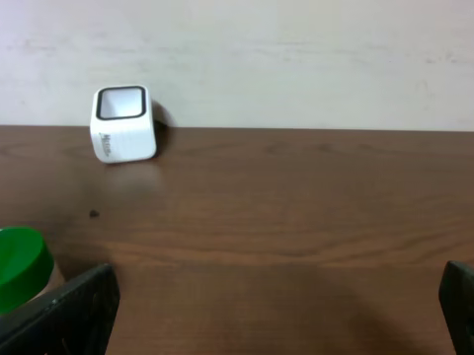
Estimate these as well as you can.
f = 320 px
Taken left-right from the claw, the green-lidded jar at pixel <11, 272> is located 16.6 centimeters left.
The axial distance from the jaws to the green-lidded jar at pixel <11, 272> is 8.4 centimeters.
